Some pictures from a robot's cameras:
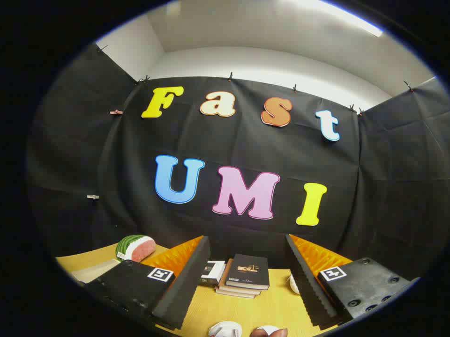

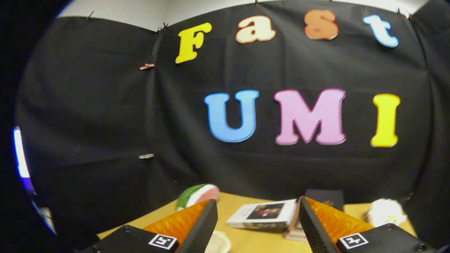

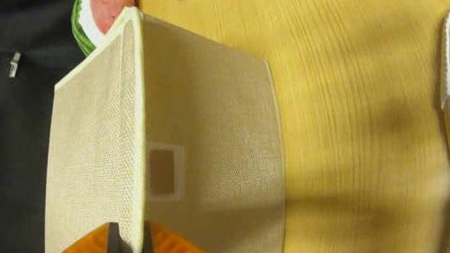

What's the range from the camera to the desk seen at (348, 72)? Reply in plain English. 254 millimetres or so.
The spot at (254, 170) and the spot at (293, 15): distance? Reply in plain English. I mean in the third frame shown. They're about 200 millimetres apart.
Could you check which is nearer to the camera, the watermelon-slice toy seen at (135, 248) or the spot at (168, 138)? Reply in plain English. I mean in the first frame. The watermelon-slice toy seen at (135, 248), by the look of it.
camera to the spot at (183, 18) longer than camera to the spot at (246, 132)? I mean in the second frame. Yes
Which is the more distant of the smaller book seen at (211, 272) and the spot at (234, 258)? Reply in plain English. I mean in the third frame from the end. Farther: the spot at (234, 258)
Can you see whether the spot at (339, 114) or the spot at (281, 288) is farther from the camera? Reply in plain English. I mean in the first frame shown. The spot at (339, 114) sits farther back.
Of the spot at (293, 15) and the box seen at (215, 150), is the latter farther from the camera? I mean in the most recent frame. No
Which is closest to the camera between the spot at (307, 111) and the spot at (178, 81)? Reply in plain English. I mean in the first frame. The nearer one is the spot at (307, 111).
